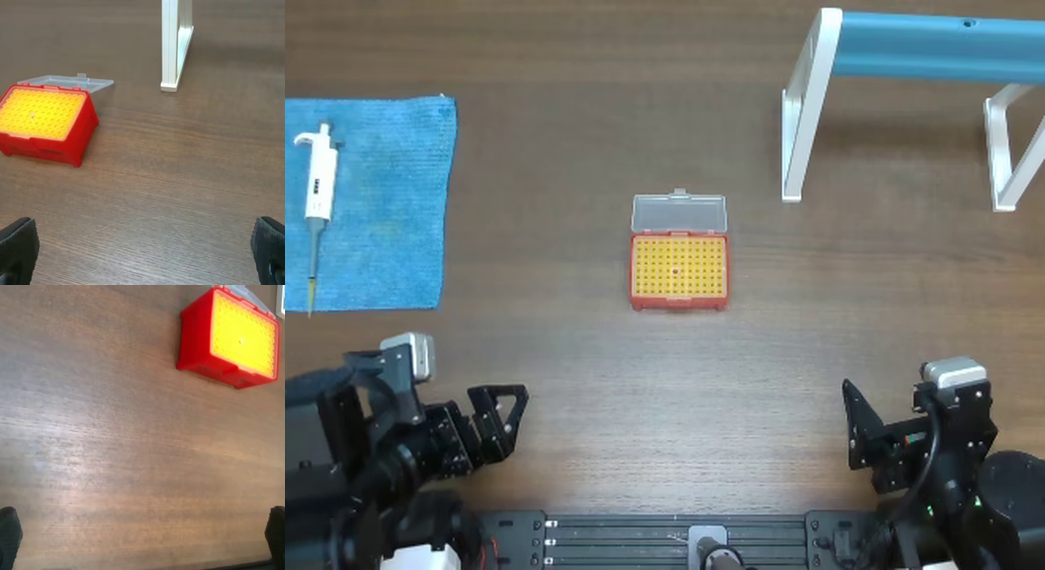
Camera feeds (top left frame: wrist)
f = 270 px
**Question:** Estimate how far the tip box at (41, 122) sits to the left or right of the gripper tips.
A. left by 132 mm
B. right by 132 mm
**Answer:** A.

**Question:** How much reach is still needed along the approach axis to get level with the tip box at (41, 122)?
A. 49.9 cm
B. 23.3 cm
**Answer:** B.

